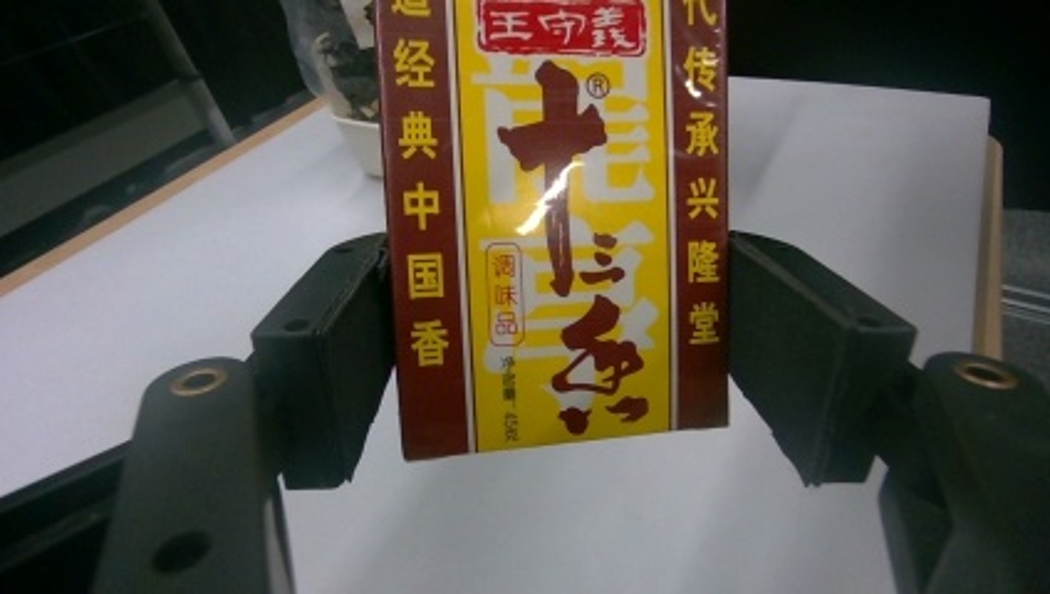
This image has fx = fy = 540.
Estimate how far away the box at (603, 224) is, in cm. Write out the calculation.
True size ≈ 5.7 cm
Edge pixels: (390, 230), (726, 221)
Size in the image = √((726 - 390)² + (230 - 221)²) = 336 px
Depth = focal length · true size / size in the image = 540 · 5.7 / 336 = 9.2 cm
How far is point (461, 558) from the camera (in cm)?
18.6
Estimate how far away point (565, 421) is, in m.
0.088
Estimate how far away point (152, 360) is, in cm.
28.2
